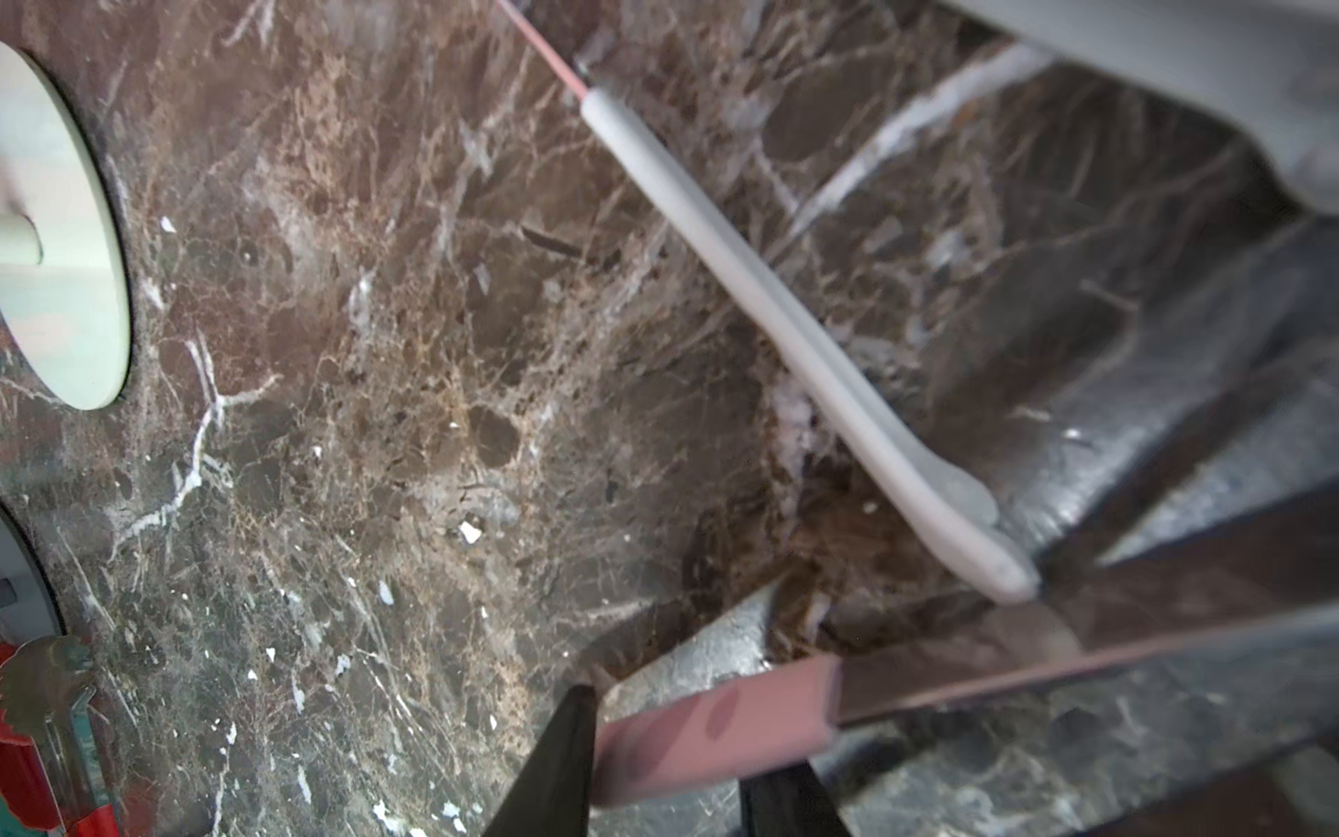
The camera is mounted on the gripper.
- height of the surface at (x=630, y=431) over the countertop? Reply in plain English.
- It's 0.0 in up.
